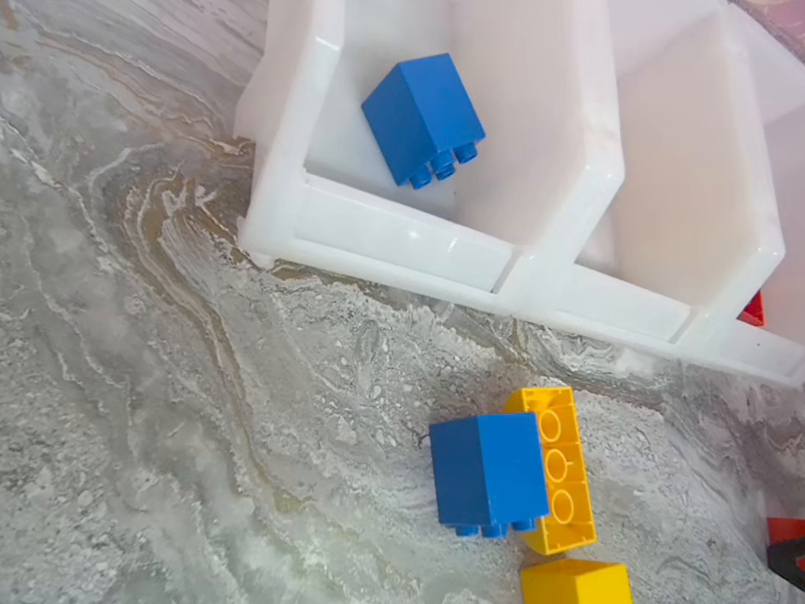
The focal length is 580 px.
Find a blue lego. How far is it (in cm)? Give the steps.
Location: (420, 110)
Endpoints: (377, 141), (470, 100)
Size in the image = √((470 − 377)² + (141 − 100)²) = 102 px
Real size ≈ 4.3 cm
Depth = focal length × real size / size in the image = 580 × 4.3 / 102 = 24.5 cm
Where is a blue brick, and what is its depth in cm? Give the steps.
Location: (488, 449)
Endpoints: (435, 482), (543, 470)
Size in the image = √((543 − 435)² + (482 − 470)²) = 109 px
Real size ≈ 4.3 cm
Depth = focal length × real size / size in the image = 580 × 4.3 / 109 = 22.9 cm
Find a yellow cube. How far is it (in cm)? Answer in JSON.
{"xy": [578, 599], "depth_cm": 22.6}
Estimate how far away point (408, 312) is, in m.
0.252
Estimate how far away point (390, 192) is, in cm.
25.8
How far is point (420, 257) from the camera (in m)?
0.214
